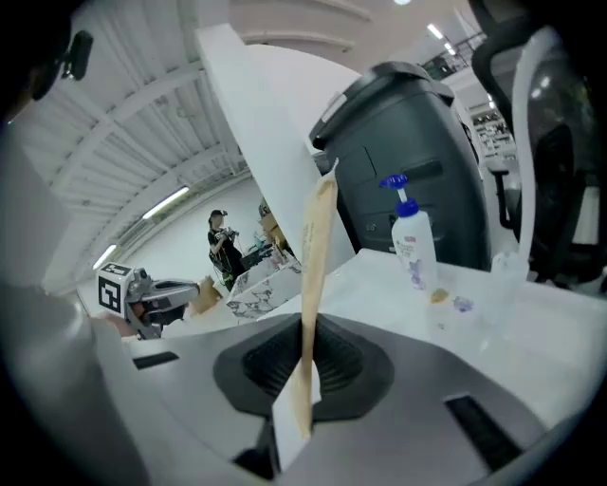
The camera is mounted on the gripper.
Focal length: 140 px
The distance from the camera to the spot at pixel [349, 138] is 44.2 cm.
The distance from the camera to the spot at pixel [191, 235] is 338.4 cm.
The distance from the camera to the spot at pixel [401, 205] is 21.4 cm.
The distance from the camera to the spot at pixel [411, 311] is 24.1 cm.
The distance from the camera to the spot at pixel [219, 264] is 200.7 cm.
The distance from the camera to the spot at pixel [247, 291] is 69.4 cm.
